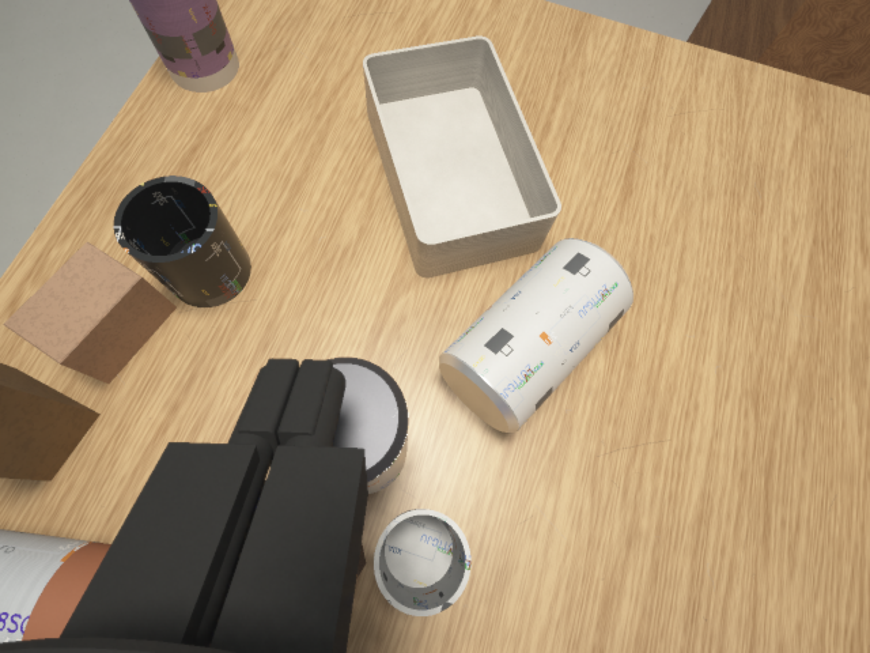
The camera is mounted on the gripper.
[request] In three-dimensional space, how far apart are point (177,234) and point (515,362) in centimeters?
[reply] 24.9 centimetres.
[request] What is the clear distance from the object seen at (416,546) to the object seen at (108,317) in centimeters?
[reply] 20.4 centimetres.
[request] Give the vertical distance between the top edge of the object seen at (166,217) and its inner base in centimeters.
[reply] 6.5 centimetres.
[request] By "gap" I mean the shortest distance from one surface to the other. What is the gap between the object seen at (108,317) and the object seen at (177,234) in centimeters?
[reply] 0.5 centimetres.
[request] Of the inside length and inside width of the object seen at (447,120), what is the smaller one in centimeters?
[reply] 9.6 centimetres.
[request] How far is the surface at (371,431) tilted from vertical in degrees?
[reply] 90 deg.
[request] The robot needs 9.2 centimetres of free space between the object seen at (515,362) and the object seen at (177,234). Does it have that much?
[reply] Yes.
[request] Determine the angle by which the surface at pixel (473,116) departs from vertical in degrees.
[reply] 90 deg.
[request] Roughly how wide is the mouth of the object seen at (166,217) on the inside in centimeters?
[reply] 5.1 centimetres.
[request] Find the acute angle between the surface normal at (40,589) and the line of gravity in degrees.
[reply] 25 deg.
